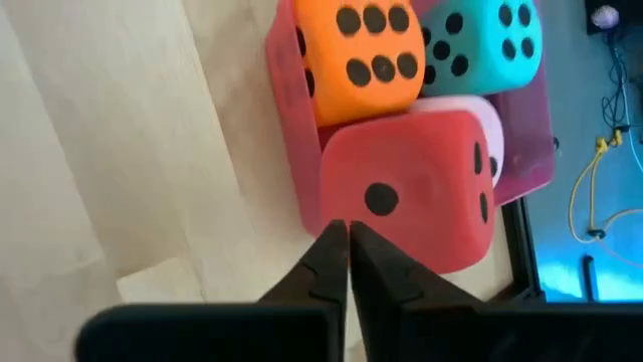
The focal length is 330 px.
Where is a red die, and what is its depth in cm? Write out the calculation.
Pixel: (407, 180)
Edge pixels: (322, 196), (492, 191)
Apparent span = √((492 - 322)² + (196 - 191)²) = 170 px
Real span ≈ 9.6 cm
Depth = focal length · real span / apparent span = 330 · 9.6 / 170 = 18.6 cm
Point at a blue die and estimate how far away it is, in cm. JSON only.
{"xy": [483, 33], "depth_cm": 24.2}
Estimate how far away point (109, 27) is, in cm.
20.1
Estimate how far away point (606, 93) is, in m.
2.128
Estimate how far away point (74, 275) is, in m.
0.197
